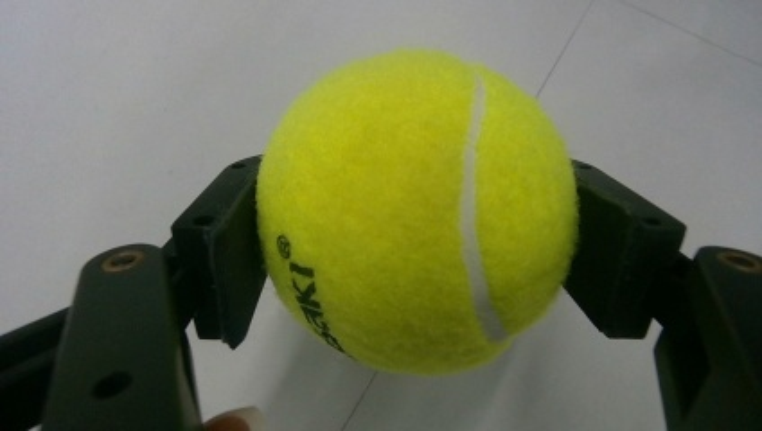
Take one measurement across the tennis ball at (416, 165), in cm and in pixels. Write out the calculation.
Real size ≈ 5.1 cm
Opposite edges: (416, 51), (416, 372)
Size in the image = 372 - 51 = 321 px
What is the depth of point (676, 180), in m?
0.142
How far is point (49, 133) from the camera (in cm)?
14.5
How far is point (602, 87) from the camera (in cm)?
15.2
